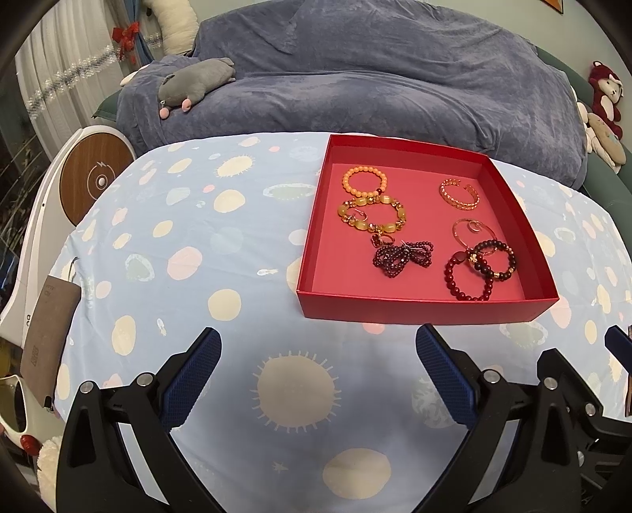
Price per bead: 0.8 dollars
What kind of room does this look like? A living room
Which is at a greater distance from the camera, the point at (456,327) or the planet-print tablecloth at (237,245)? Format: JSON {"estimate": "planet-print tablecloth at (237,245)"}
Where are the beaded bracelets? The beaded bracelets are in the red box.
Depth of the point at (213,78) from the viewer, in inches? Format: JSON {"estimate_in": 32}
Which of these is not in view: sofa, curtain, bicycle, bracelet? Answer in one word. Bicycle
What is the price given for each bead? 0.8 dollars
